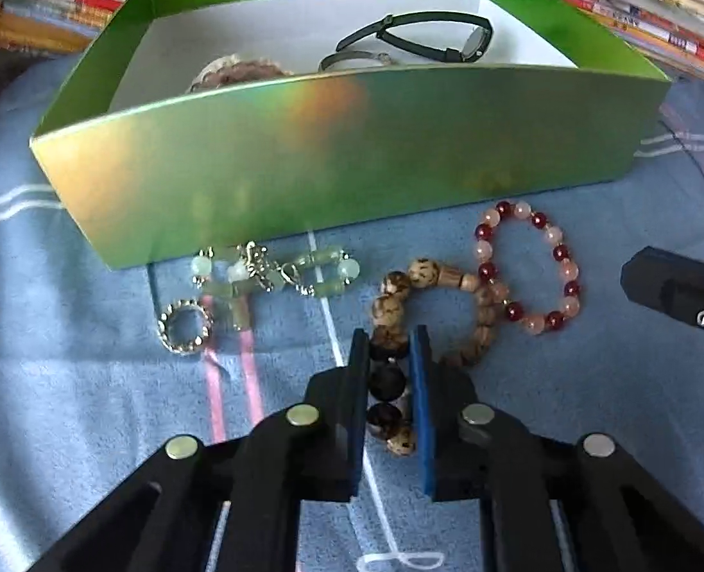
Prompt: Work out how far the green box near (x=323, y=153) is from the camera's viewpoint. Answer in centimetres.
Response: Roughly 12.7 centimetres

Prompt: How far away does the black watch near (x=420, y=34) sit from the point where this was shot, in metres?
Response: Roughly 0.248 metres

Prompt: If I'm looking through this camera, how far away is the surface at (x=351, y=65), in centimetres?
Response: Roughly 23.7 centimetres

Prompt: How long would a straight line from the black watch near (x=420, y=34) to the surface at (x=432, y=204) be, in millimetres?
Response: Roughly 173 millimetres

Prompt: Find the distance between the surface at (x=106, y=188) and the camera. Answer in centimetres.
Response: Roughly 11.3 centimetres

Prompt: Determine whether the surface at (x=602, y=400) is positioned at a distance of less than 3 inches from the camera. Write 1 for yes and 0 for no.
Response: 0

